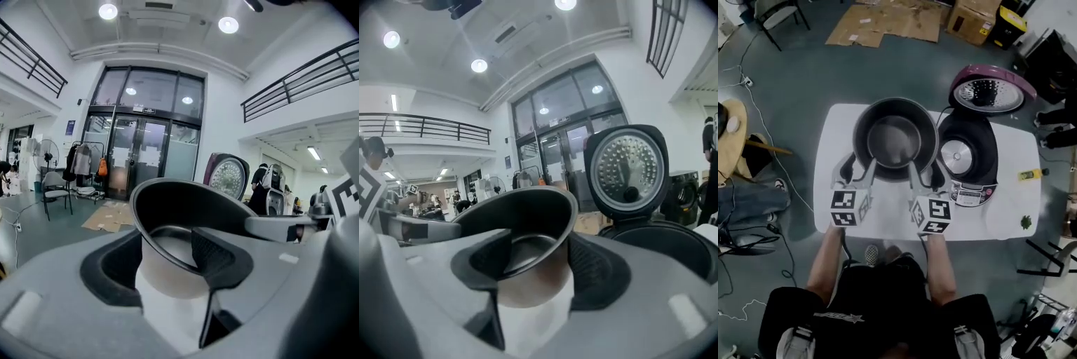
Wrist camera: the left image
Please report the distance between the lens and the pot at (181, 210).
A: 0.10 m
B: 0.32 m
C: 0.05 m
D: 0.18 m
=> D
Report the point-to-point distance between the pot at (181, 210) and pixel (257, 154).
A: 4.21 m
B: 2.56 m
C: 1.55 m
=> A
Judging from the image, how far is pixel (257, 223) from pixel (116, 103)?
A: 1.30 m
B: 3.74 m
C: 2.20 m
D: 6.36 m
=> B
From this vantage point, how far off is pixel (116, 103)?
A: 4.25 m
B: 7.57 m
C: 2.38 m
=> C
